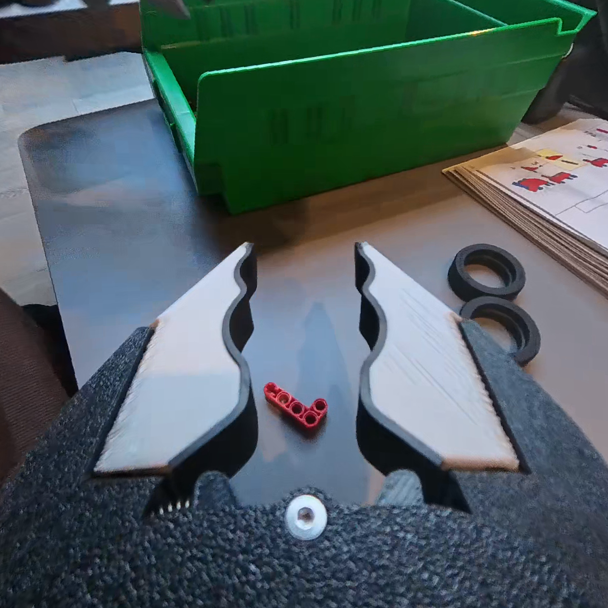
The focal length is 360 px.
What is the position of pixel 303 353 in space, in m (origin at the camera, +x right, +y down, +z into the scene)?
(0.000, 0.026, 0.202)

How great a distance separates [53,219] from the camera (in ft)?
0.87

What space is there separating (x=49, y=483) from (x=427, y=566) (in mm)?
59

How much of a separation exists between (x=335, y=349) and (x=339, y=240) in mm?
86

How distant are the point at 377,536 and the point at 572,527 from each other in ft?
0.10

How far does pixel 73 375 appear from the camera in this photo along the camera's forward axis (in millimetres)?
226

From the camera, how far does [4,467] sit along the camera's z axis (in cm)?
16.7

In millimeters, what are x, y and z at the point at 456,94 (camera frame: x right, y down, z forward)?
(109, -151, 250)

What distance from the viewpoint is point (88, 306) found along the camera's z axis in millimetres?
219

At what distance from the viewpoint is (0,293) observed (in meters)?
0.23

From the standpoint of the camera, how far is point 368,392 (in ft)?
0.25

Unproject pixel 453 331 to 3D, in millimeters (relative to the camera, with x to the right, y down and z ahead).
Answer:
(38, 6, 92)

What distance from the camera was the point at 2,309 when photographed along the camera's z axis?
0.714 ft

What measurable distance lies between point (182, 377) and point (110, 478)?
2.2cm

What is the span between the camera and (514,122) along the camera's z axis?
0.997 feet

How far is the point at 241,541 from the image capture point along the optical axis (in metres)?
0.05
